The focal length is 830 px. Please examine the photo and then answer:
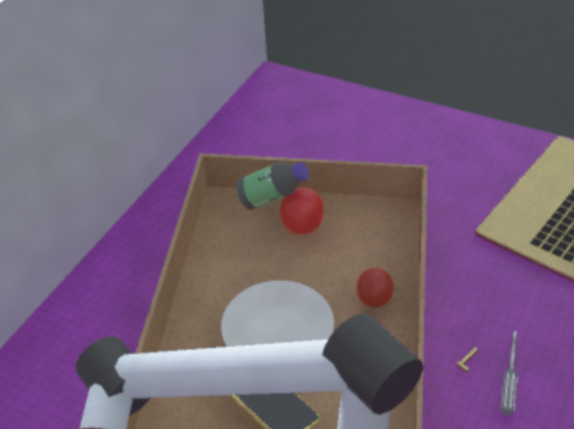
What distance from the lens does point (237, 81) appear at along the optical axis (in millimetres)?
1735

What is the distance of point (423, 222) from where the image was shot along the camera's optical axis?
1334 millimetres

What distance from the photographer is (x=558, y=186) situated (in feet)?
4.83

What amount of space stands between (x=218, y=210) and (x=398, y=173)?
12.74 inches

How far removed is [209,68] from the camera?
1.61m

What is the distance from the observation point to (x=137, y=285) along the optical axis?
1363mm

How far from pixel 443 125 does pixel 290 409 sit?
2.372ft

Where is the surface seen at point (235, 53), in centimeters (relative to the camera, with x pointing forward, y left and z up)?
(169.4, 10.4, 32.7)

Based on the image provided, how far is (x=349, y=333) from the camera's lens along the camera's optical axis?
0.67 metres

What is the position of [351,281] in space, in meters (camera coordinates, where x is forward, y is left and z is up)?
(1.346, -0.104, -0.108)

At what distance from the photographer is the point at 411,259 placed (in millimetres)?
1374

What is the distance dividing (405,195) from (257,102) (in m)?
0.41

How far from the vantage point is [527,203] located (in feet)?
4.74

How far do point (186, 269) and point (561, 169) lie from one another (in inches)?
27.36
